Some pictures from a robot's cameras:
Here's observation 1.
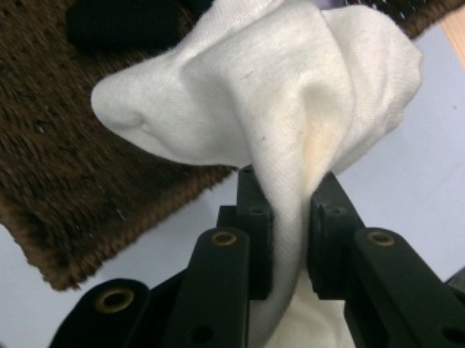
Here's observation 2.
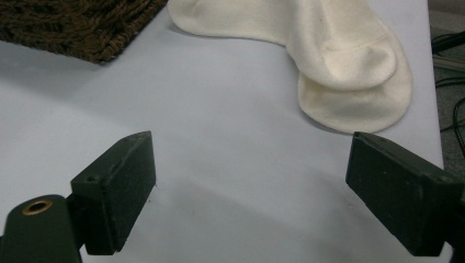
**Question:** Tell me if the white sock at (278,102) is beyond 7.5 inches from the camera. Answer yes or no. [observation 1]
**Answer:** No.

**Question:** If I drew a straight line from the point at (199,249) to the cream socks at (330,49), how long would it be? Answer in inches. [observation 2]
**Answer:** 5.0

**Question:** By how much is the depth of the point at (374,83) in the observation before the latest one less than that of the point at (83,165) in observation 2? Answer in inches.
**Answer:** 0.9

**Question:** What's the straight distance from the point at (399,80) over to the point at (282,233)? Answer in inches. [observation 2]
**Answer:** 4.4

